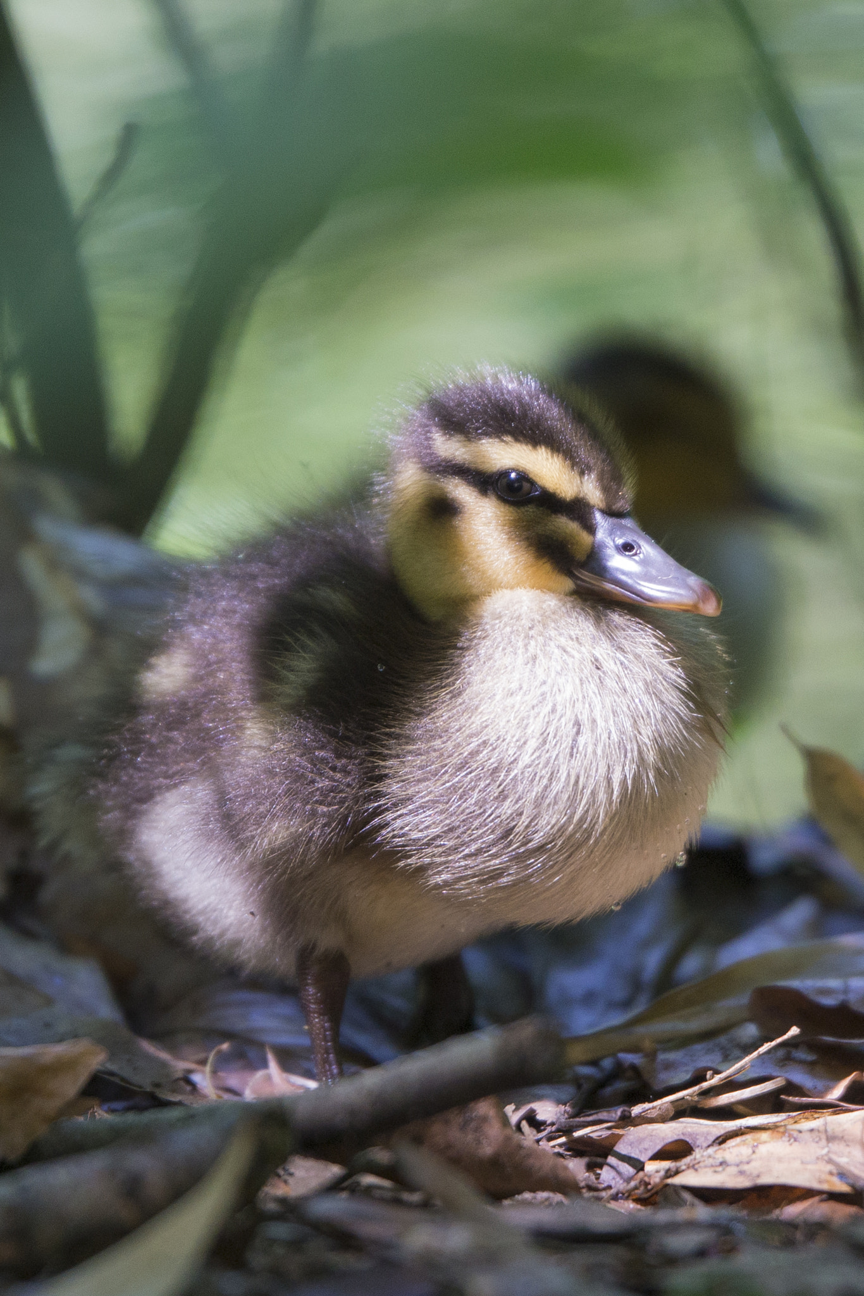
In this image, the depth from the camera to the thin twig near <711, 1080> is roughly 23 centimetres.
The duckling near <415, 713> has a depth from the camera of 24 centimetres.
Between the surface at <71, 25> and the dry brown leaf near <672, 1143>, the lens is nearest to the dry brown leaf near <672, 1143>.
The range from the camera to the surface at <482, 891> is 24 centimetres.
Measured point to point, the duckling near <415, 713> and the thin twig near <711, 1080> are 6 centimetres apart.
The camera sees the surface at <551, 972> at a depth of 32 centimetres.
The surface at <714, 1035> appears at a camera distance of 26 centimetres.
